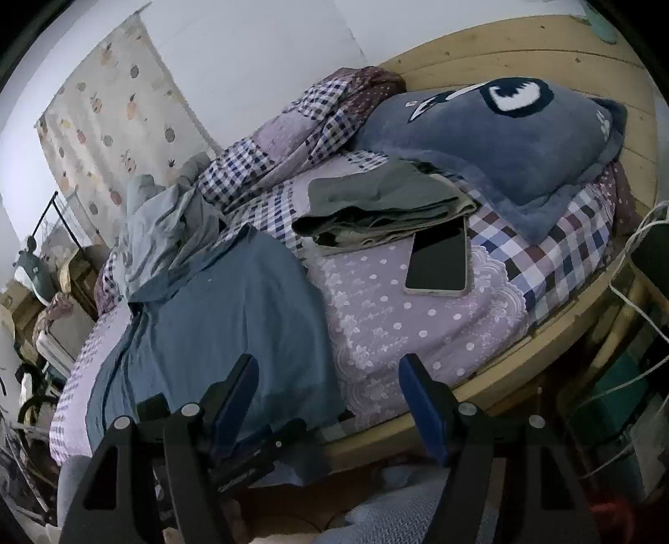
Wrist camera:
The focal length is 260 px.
### Which sits further from the lens, the phone seen at (438,258) or the surface at (510,334)?
The phone seen at (438,258) is the farther one.

### Depth ordering question: the checked quilt seen at (292,138) in front of the blue pillow seen at (502,134) relative to the camera? Yes or no?
No.

### Where along the depth axis is the surface at (220,111), counting from the camera, in centimetres?
Its depth is about 111 cm.

### Would the surface at (380,397) be more than 42 cm from the camera in this shot? Yes or no?
No.

### how far is it the surface at (190,437) to the blue pillow seen at (502,134)
Report lengths in centimetres.
Somewhere around 44 cm.

